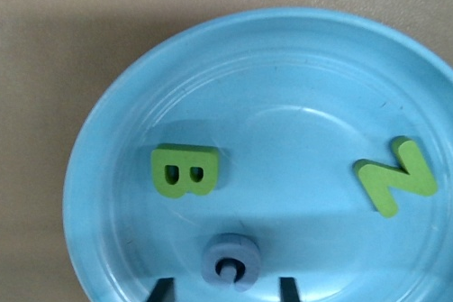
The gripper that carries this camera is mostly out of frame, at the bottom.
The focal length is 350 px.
The distance separating the blue plate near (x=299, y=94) from the fingertips is 9.8 centimetres.
